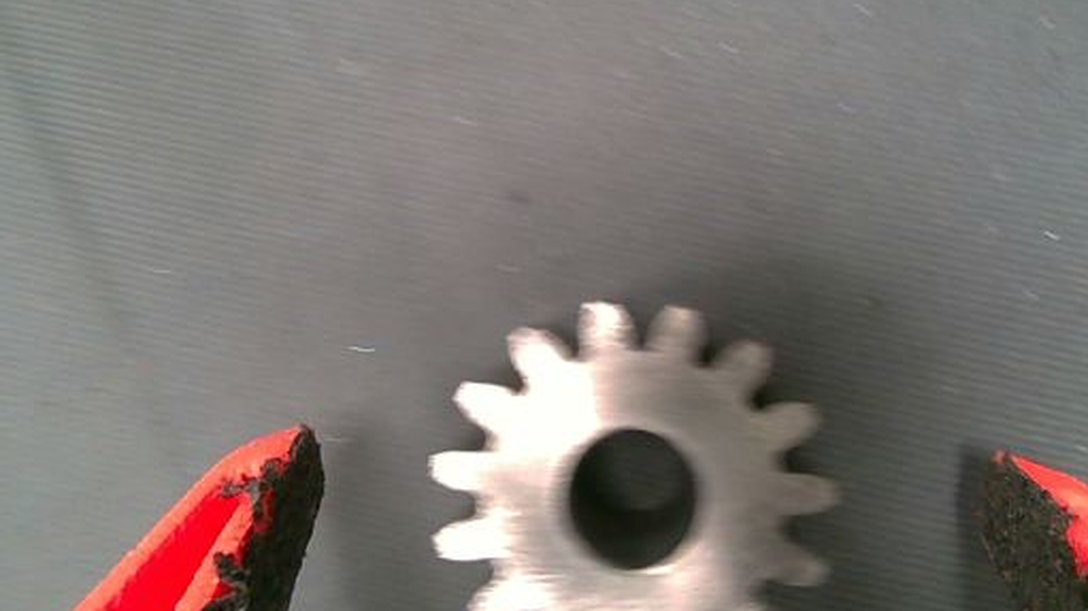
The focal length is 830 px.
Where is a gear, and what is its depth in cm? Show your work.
Pixel: (669, 605)
Endpoints: (441, 555), (780, 456)
Span in pixels = √((780 − 441)² + (555 − 456)²) = 353 px
True span ≈ 3.8 cm
Distance = focal length × true span / span in pixels = 830 × 3.8 / 353 = 8.9 cm
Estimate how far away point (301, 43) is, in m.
0.113
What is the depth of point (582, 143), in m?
0.110
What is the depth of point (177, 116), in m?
0.114
